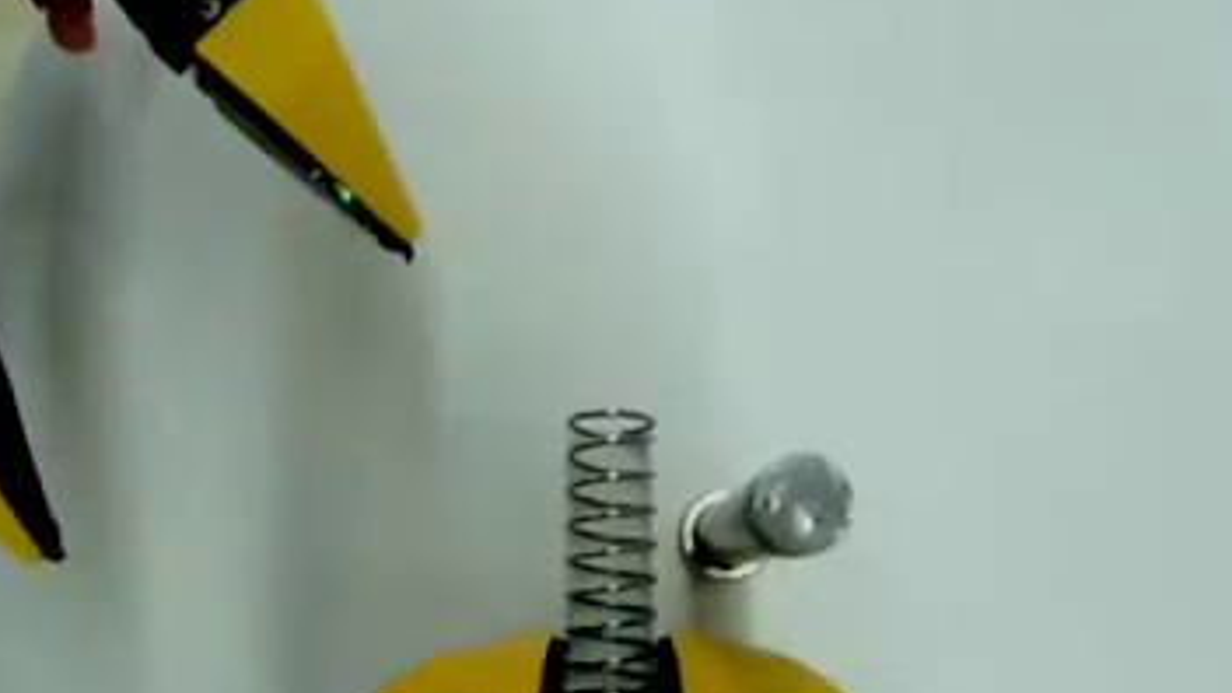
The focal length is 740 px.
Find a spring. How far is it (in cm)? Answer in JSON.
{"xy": [614, 477], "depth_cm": 13.2}
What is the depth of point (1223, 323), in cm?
14.5
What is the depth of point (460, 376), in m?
0.142
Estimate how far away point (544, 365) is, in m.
0.143
